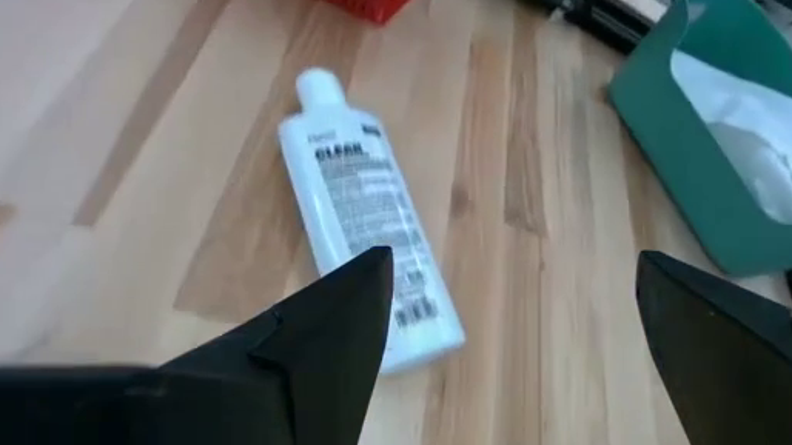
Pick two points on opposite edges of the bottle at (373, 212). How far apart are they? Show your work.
True span: about 6.2 cm
Edge pixels: (309, 238), (410, 198)
Apparent span = sqrt((410 - 309)^2 + (238 - 198)^2) = 109 px
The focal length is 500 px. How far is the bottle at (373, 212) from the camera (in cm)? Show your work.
Distance from the camera = focal length * true span / apparent span = 500 * 6.2 / 109 = 28.4 cm
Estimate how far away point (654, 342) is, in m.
0.097
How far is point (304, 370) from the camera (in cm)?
6.4
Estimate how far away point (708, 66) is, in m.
0.523
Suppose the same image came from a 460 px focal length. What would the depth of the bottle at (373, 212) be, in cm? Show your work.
Distance from the camera = focal length * true span / apparent span = 460 * 6.2 / 109 = 26.2 cm
